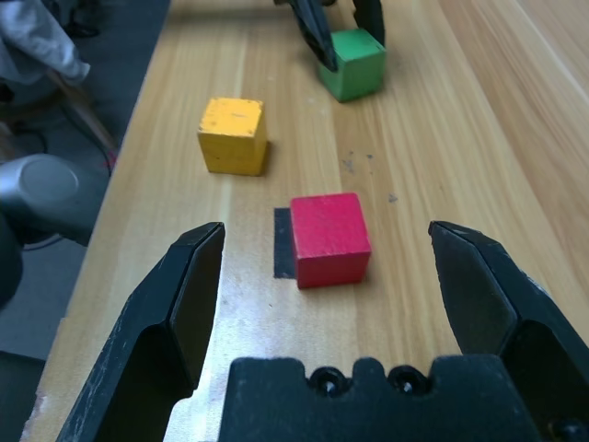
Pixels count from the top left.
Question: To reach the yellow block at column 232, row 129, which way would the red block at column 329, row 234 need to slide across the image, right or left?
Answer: left

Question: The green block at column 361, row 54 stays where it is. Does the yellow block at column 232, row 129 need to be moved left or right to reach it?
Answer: right

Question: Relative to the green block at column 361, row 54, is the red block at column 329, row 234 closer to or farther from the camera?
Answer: closer

